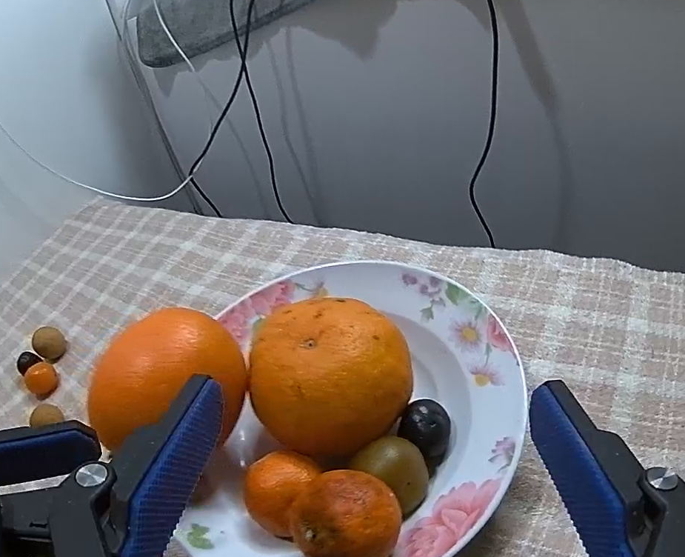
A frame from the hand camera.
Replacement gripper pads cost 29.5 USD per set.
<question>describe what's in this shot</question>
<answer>A gripper with blue-padded fingers is over a floral plate of round, mostly orange fruit on a checked cloth, with a plain wall and some cables behind.</answer>
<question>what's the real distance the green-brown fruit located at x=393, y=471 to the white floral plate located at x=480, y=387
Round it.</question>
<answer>6 centimeters</answer>
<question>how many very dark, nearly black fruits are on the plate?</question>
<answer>There's one on the plate.</answer>
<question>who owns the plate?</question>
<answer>Can't tell from the photo.</answer>
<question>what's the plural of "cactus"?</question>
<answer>It's "cacti", though "cactuses" is also accepted.</answer>
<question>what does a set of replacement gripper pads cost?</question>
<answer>29.5 USD</answer>
